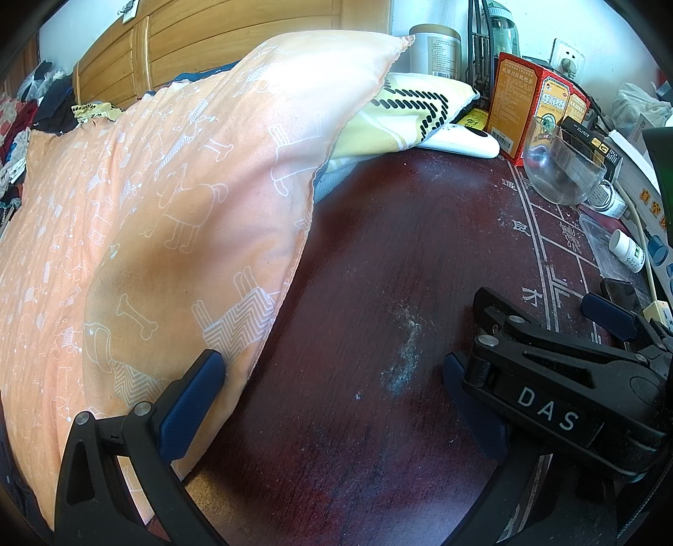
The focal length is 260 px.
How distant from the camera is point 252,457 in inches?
2.99

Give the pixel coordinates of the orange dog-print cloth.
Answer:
(160,219)

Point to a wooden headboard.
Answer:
[210,45]

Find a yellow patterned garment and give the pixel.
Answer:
(403, 113)

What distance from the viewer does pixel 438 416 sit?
0.280 ft
